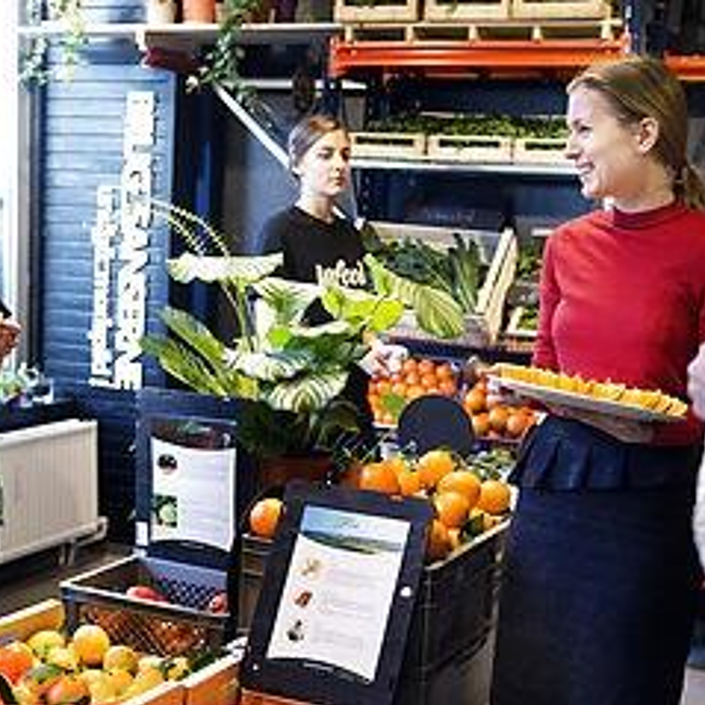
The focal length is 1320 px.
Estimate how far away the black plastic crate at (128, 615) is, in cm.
230.5
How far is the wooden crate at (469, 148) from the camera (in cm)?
441.4
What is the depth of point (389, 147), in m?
4.531
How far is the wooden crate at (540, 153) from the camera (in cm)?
429.7
